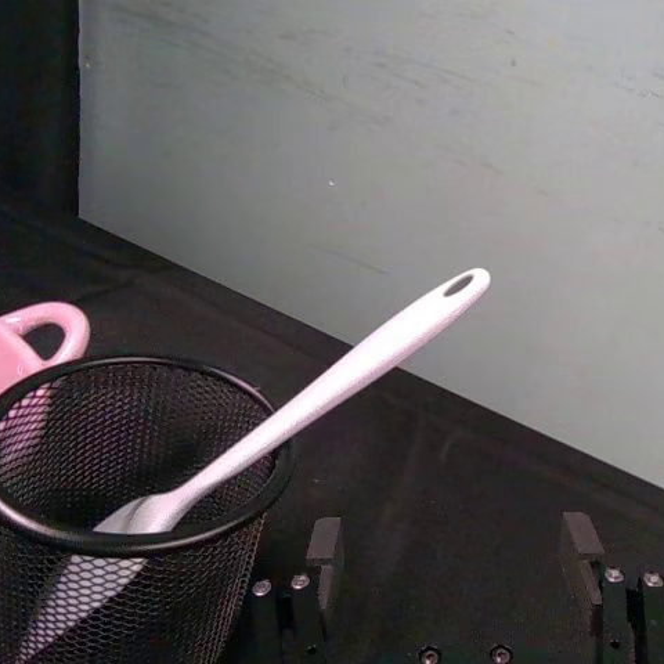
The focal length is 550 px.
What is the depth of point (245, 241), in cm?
80.7
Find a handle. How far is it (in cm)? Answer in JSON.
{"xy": [435, 311], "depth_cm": 17.5}
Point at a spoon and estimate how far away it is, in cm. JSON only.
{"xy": [361, 360], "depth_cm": 17.7}
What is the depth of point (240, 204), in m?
0.79
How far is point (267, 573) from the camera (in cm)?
26.2
